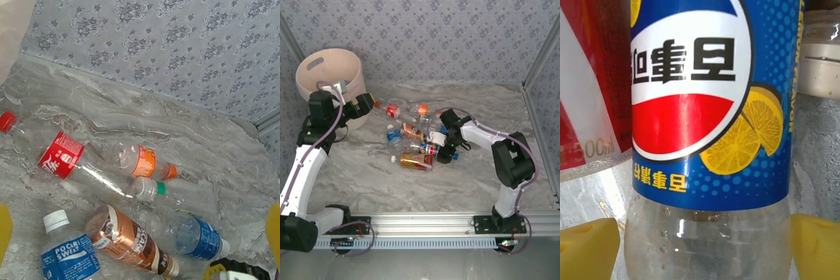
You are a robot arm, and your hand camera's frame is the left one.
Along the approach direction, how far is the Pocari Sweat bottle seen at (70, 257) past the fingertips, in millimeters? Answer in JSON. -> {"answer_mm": 139}
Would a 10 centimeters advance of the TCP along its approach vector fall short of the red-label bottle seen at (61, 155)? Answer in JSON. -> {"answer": true}
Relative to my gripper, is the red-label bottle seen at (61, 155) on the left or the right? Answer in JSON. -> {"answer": "left"}
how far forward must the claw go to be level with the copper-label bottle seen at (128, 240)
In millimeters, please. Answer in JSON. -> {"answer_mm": 186}
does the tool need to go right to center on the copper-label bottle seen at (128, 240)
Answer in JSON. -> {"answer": false}
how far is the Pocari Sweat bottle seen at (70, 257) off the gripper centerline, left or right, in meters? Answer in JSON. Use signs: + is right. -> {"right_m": -0.079}
